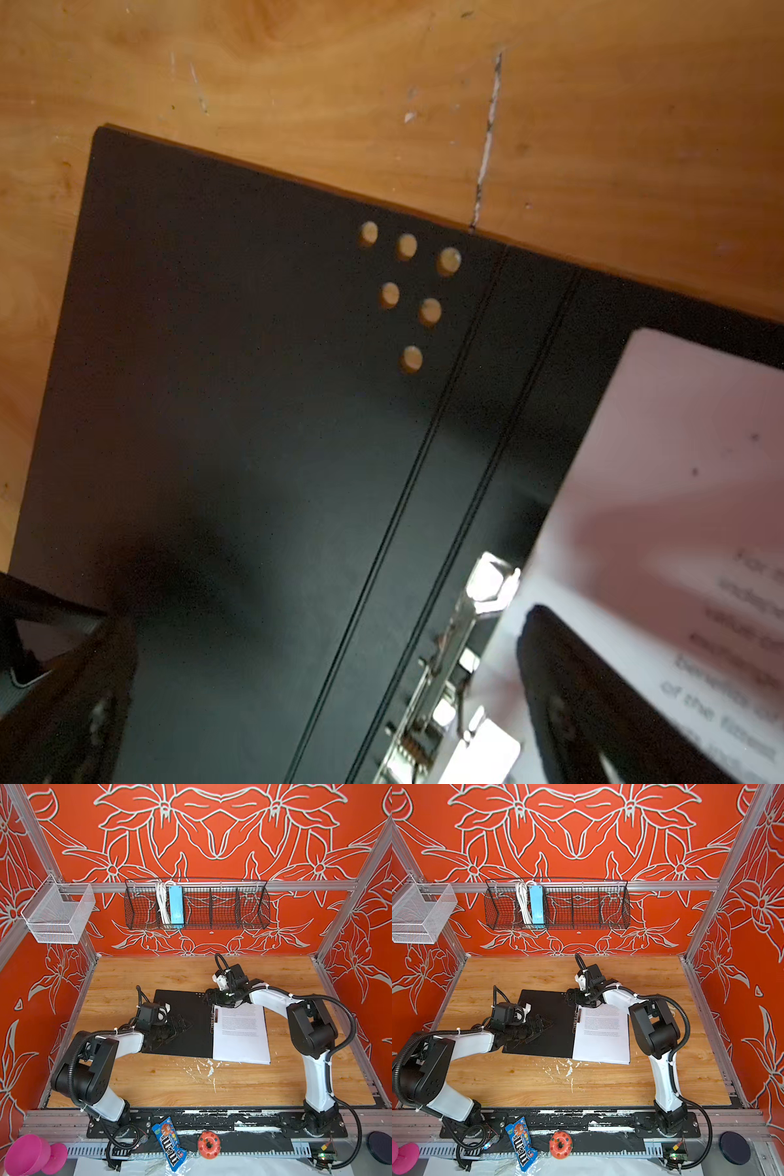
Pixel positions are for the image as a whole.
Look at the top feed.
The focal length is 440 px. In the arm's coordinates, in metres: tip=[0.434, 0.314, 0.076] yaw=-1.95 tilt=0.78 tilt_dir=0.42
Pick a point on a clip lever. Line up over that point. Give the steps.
Clip lever: pixel (464, 611)
Spot straight below the gripper: (424, 559)
Offset right in the picture ≈ 0.012 m
Offset up in the picture ≈ -0.011 m
Picture right, in the arm's axes = (cos(yaw), sin(yaw)) = (cos(-1.95), sin(-1.95)) = (-0.370, -0.929)
Picture up, in the arm's axes = (-sin(yaw), cos(yaw)) = (0.929, -0.370)
Move = offset right × picture right + offset up × picture up = 0.012 × (-0.370, -0.929) + (-0.011) × (0.929, -0.370) = (-0.015, -0.007) m
Goal = tip + move = (0.434, 0.314) + (-0.015, -0.007) = (0.419, 0.307) m
Distance to move = √((-0.015)² + (-0.007)²) = 0.017 m
Lined up to begin with (within 0.02 m)? 0.017 < 0.02, so yes
